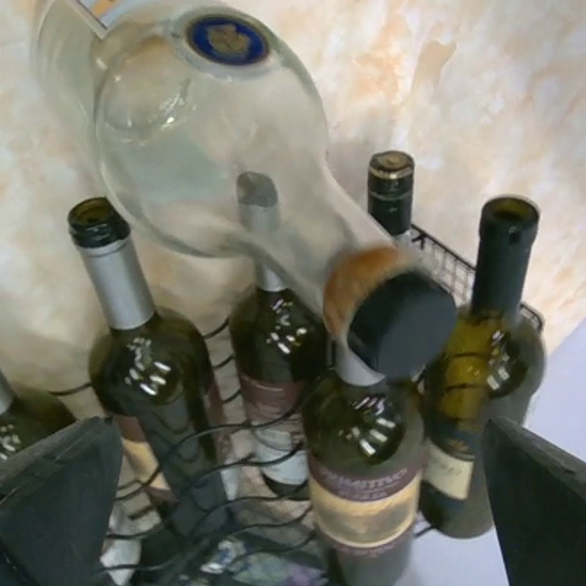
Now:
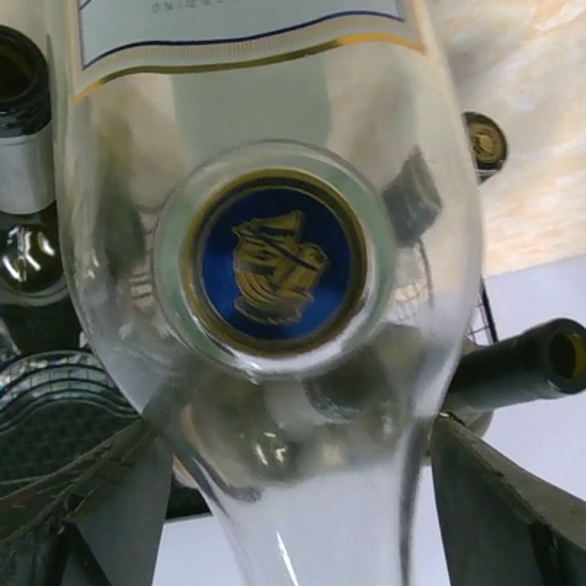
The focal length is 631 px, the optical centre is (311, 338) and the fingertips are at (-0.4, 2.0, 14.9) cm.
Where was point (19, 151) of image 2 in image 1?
[119, 259]
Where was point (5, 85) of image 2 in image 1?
[101, 213]
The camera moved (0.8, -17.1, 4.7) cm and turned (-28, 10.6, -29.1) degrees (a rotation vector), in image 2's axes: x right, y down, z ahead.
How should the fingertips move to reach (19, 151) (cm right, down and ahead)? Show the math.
In image 1: (119, 259)
Lens distortion: small
With the camera's turn undone = (119, 259) rotated by (28, -10.6, 29.1) degrees = (97, -279)
Shift in y = -279 − 151 = -430 px
Pixels from centre = -279 − 338 = -617 px
Depth = (focal length × move down − pixels from centre × move ahead) ÷ shift = (631 × (-17.1) − (-617) × 4.7) ÷ (-430) = (-10790.1 − (-2899.9)) ÷ (-430) = -7890.2 ÷ (-430) = 18.3 cm
Right of the camera = (x − centre x) × depth ÷ focal length = (19 − 311) × 18.3 ÷ 631 = -8.5 cm
Down from the camera = (y − centre y) × depth ÷ focal length = (151 − 338) × 18.3 ÷ 631 = -5.4 cm
From the fingertips = (right, down, depth) − fingertips = (-8.5, -5.4, 18.3) − (-0.4, 2.0, 14.9) = (-8.1, -7.4, 3.4) cm
Between the fingers? no
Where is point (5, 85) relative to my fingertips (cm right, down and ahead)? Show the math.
In image 1: (101, 213)
Lens distortion: small
With the camera's turn undone = (101, 213) rotated by (28, -10.6, 29.1) degrees = (96, -373)
Shift in y = -373 − 85 = -458 px
Pixels from centre = -373 − 338 = -711 px
Depth = (focal length × move down − pixels from centre × move ahead) ÷ shift = (631 × (-17.1) − (-711) × 4.7) ÷ (-458) = (-10790.1 − (-3341.7)) ÷ (-458) = -7448.4 ÷ (-458) = 16.3 cm
Right of the camera = (x − centre x) × depth ÷ focal length = (5 − 311) × 16.3 ÷ 631 = -7.9 cm
Down from the camera = (y − centre y) × depth ÷ focal length = (85 − 338) × 16.3 ÷ 631 = -6.5 cm
From the fingertips = (right, down, depth) − fingertips = (-7.9, -6.5, 16.3) − (-0.4, 2.0, 14.9) = (-7.5, -8.5, 1.4) cm
Between the fingers? no
